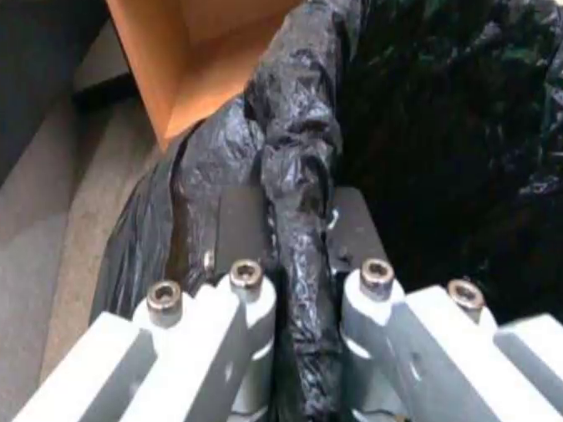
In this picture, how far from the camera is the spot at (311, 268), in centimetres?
9.8
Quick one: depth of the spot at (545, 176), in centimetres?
21.1
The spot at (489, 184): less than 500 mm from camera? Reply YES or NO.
YES
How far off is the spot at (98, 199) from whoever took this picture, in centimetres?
73.0
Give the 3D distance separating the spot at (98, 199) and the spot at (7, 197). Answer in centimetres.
22.9
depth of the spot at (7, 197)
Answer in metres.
0.502
